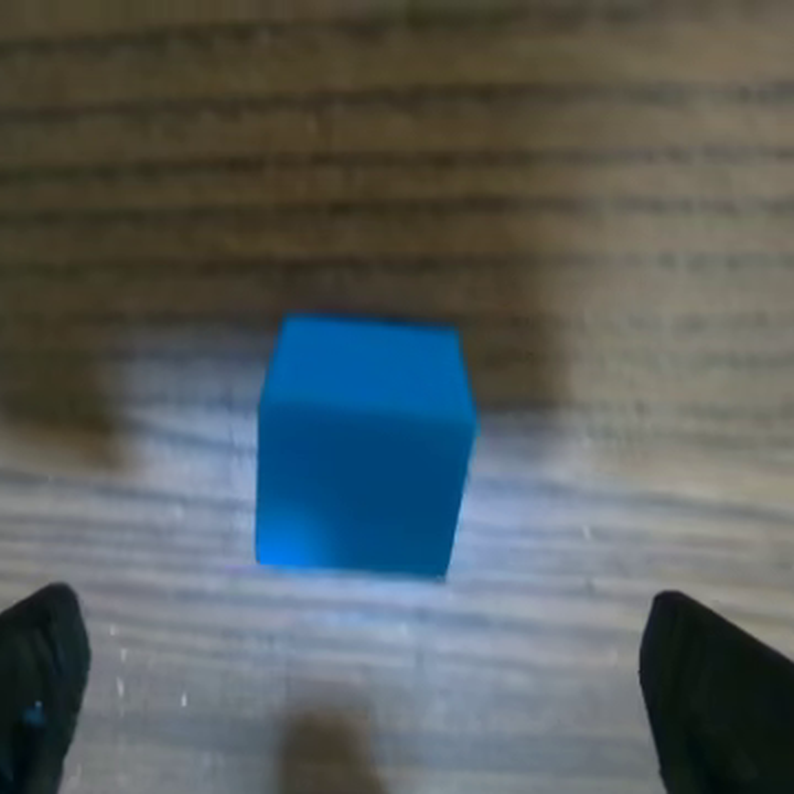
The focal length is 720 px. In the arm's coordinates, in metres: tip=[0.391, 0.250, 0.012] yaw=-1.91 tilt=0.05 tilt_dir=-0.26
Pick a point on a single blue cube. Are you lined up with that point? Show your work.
Single blue cube: at (367, 475)
Where the gripper would land: (368, 510)
Gap right in the image ~ 0.000 m
Gap up in the image ~ 0.024 m
Image right, in the arm's axes = (cos(yaw), sin(yaw)) = (cos(-1.91), sin(-1.91)) = (-0.333, -0.943)
Image up, in the arm's axes = (-sin(yaw), cos(yaw)) = (0.943, -0.333)
Move = gap right * image right + gap up * image up = 0.000 * (-0.333, -0.943) + 0.024 * (0.943, -0.333) = (0.023, -0.008) m
New position = tip + move = (0.391, 0.250) + (0.023, -0.008) = (0.414, 0.242) m
Distance to move = sqrt(0.023**2 + (-0.008)**2) = 0.024 m
Lined up (within 0.02 m)? 0.024 >= 0.02, so no
